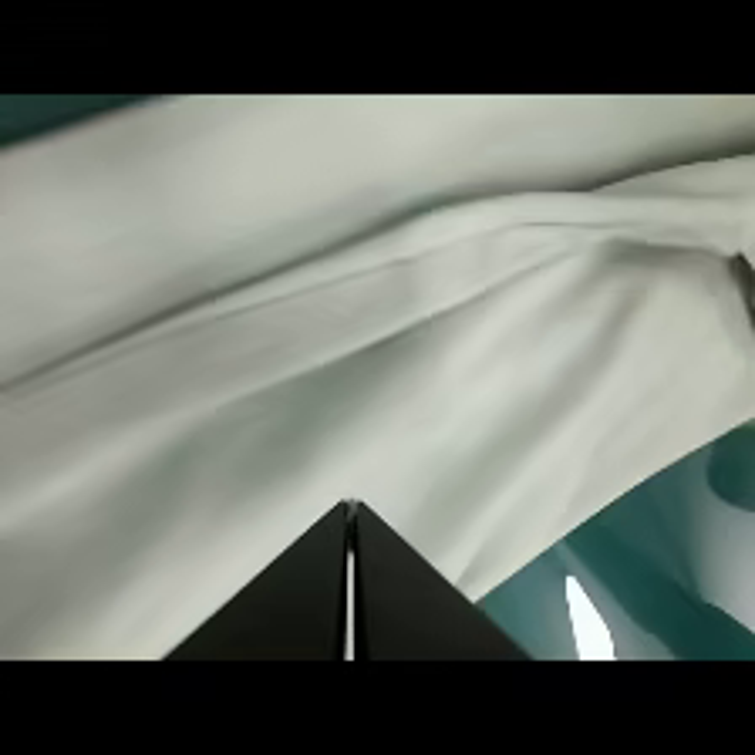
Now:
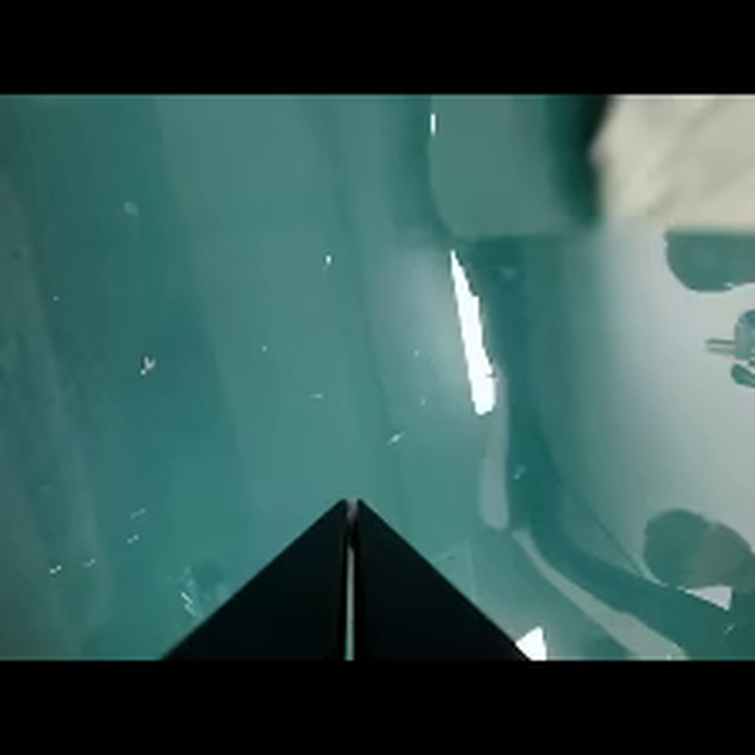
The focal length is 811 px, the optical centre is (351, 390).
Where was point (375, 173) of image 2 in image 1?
out of view
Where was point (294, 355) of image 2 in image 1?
out of view
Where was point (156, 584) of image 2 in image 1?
out of view
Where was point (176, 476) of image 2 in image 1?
out of view
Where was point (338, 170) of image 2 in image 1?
out of view
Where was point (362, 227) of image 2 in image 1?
out of view
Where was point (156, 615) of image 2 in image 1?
out of view
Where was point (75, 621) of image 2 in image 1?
out of view
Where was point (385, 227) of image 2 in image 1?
out of view
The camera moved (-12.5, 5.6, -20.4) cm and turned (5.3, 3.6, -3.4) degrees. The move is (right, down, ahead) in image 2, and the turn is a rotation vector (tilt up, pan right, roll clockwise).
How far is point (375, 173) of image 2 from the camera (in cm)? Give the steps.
Same point in image 1: out of view, so can't triangulate
Estimated depth ~ 38.5 cm
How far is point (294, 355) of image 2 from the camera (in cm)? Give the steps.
Same point in image 1: out of view, so can't triangulate
Estimated depth ~ 37.9 cm
